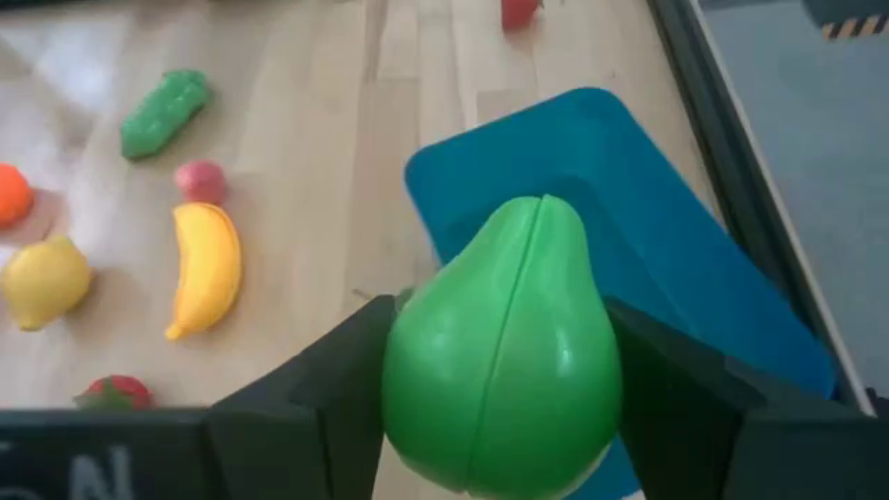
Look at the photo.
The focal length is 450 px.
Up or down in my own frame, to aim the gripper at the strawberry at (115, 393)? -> Down.
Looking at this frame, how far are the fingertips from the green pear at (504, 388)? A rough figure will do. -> Around 3 centimetres.
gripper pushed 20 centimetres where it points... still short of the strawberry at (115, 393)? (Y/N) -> N.
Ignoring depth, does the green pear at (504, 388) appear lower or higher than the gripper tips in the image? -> Lower.
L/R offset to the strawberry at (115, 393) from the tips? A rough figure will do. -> Left 19 centimetres.
